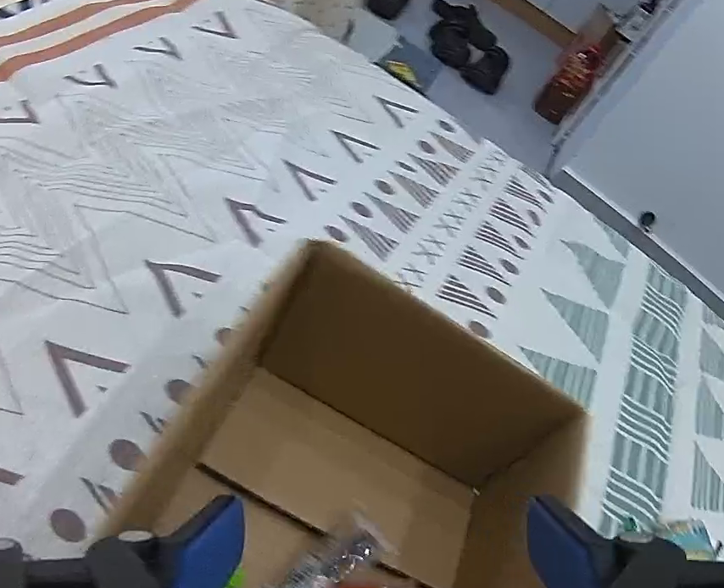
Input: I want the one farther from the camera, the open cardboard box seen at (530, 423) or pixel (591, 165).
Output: pixel (591, 165)
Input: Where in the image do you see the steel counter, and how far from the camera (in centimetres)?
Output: not in the image
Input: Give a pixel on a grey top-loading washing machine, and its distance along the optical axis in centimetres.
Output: not in the image
